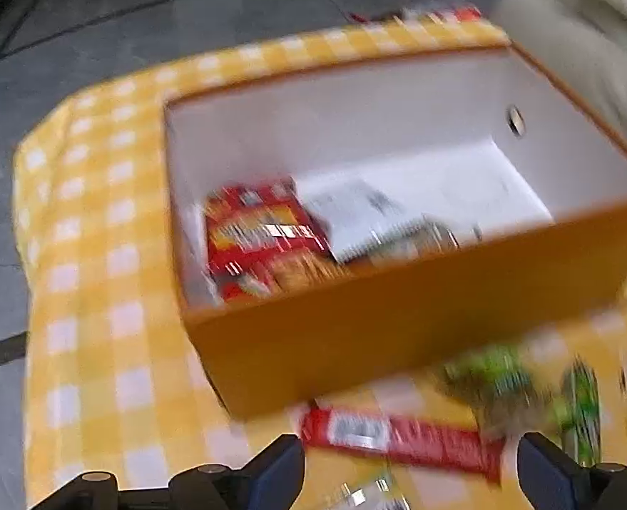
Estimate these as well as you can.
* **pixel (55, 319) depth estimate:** 40 cm
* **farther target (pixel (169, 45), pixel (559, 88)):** Pixel (169, 45)
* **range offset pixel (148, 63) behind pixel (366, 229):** 127 cm
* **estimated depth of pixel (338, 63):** 40 cm
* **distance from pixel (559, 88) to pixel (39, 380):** 46 cm
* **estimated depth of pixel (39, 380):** 36 cm
